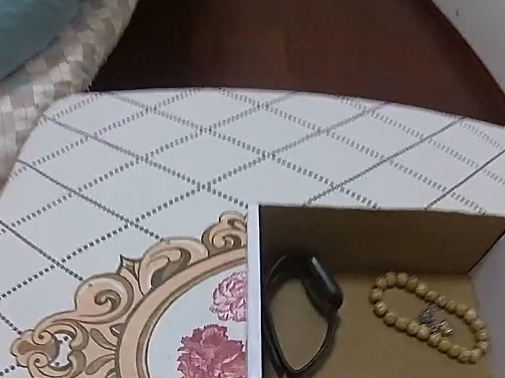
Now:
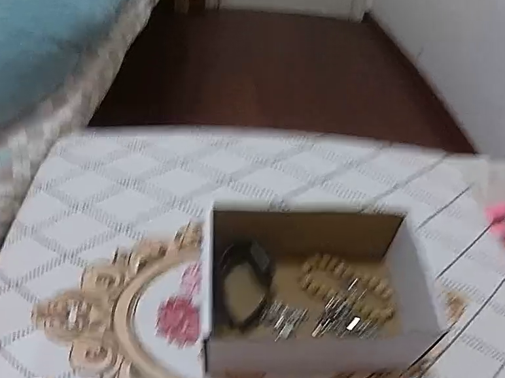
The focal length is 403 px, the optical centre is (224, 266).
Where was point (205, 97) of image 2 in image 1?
[228, 52]
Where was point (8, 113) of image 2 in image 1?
out of view
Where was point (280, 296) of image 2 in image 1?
[345, 327]
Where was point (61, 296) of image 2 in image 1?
[49, 322]
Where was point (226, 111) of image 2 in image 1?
[252, 67]
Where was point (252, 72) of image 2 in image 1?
[279, 26]
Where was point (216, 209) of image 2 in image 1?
[263, 205]
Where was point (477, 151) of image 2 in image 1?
out of view
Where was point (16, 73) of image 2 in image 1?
out of view
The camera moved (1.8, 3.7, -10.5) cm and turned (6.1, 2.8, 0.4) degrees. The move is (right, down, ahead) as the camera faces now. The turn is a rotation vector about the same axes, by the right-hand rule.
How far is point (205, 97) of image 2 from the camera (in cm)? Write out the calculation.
Same point in image 1: (228, 52)
Lens distortion: too large to triangulate
Depth ≈ 134.2 cm
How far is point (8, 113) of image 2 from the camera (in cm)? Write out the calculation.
Same point in image 1: out of view, so can't triangulate
Depth ≈ 44.5 cm
